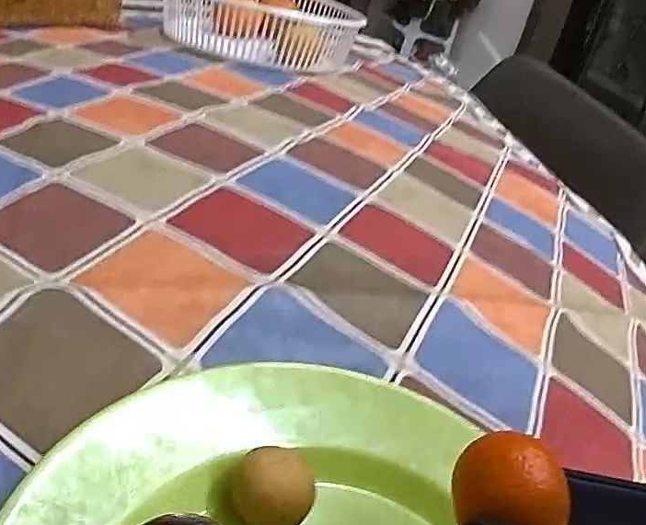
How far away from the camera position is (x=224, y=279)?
0.28 m

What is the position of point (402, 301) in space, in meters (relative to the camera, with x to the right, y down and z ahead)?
(0.044, 0.020, 0.314)

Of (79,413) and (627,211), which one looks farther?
(627,211)

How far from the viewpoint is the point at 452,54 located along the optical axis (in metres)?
2.05

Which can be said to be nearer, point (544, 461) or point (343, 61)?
point (544, 461)

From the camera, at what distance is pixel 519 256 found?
425 mm

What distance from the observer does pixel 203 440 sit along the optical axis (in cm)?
17.7

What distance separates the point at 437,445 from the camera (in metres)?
0.21

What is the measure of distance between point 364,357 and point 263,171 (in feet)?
0.58

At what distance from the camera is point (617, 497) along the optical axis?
14.2cm

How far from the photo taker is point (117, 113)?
0.42 meters

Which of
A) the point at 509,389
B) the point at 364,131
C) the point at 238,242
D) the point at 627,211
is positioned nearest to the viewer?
the point at 509,389

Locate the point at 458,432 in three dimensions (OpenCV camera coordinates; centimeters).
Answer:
(5.6, 6.4, 21.6)

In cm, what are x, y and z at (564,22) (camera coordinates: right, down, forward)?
(81.9, -81.5, 162.7)

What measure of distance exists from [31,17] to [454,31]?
1.71 metres

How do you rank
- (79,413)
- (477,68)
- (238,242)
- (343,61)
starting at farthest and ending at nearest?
(477,68) > (343,61) > (238,242) > (79,413)

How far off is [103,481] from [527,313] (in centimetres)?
29.0

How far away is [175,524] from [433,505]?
124 mm

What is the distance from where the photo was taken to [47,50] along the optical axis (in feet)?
1.76

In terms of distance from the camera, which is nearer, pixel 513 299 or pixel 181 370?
pixel 181 370

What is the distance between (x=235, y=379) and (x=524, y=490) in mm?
109

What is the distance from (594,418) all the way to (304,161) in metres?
0.27

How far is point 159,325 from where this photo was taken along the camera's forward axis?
0.24m
